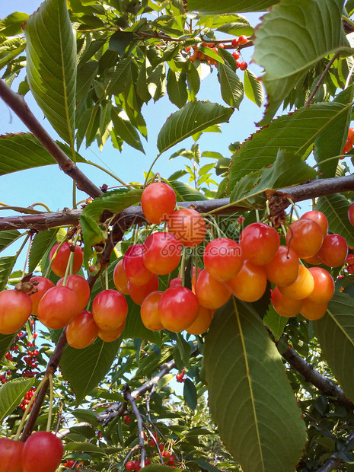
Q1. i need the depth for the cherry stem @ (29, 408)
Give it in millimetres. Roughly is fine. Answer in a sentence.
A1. It's roughly 242 millimetres from the lens.

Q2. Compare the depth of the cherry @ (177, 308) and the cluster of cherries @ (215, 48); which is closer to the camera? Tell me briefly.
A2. The cherry, I think.

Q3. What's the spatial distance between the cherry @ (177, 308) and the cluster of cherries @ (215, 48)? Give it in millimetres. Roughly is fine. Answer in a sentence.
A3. My estimate is 680 millimetres.

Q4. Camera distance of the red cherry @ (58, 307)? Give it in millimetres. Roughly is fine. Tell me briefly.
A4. Close to 231 millimetres.

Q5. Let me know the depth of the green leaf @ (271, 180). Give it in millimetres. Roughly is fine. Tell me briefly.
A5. Looks like 216 millimetres.

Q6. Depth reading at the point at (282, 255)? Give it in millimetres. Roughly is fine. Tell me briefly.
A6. 224 millimetres from the camera.

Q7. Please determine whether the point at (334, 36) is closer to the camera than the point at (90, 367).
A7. yes

